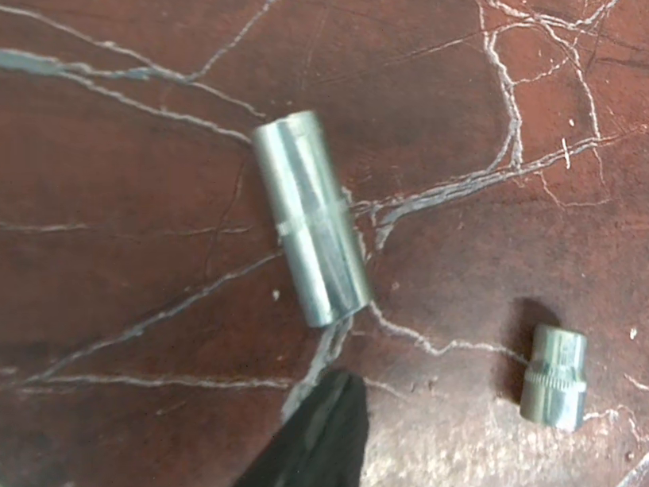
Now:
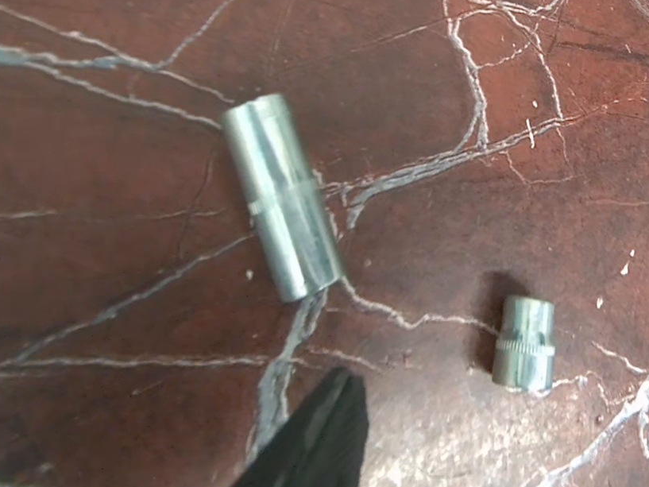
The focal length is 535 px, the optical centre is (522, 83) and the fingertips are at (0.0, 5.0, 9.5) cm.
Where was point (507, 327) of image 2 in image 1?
[537, 359]
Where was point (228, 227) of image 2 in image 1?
[256, 245]
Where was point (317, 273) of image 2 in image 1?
[345, 298]
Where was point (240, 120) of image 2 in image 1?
[270, 138]
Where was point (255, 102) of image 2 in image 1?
[286, 120]
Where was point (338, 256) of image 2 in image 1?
[365, 279]
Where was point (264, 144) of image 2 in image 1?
[295, 163]
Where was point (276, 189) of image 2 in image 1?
[305, 211]
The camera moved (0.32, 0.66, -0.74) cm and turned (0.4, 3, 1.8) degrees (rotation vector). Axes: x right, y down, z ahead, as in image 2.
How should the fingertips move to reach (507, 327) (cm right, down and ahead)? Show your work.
Same point in image 1: (537, 359)
Lens distortion: small
Without the rotation = (537, 359) rotated by (-0.4, -3, -1.8) degrees = (518, 363)
Shift in y = 363 - 327 = 36 px
Pixels from centre = 363 - 83 = 280 px
Depth = (focal length × move down - pixels from centre × move ahead) / shift = (535 × 0.66 - 280 × (-0.74)) / 36 = (353.1 - (-207.2)) / 36 = 560.3 / 36 = 15.6 cm
Right of the camera ≈ -0.4 cm
Down from the camera ≈ 6.7 cm
From the fingertips = (right, down, depth) - fingertips = (-0.4, 6.7, 15.6) - (0.0, 5.0, 9.5) = (-0.4, 1.7, 6.1) cm
Would closing now pinch that exact spot? no
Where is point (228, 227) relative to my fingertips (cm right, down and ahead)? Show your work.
Same point in image 1: (256, 245)
Lens distortion: small
Without the rotation = (256, 245) rotated by (-0.4, -3, -1.8) degrees = (225, 263)
Shift in y = 263 - 227 = 36 px
Pixels from centre = 263 - 83 = 180 px
Depth = (focal length × move down - pixels from centre × move ahead) / shift = (535 × 0.66 - 180 × (-0.74)) / 36 = (353.1 - (-133.2)) / 36 = 486.3 / 36 = 13.5 cm
Right of the camera ≈ -7.4 cm
Down from the camera ≈ 3.4 cm
From the fingertips = (right, down, depth) - fingertips = (-7.4, 3.4, 13.5) - (0.0, 5.0, 9.5) = (-7.4, -1.6, 4.0) cm
Would closing now pinch that exact spot? no
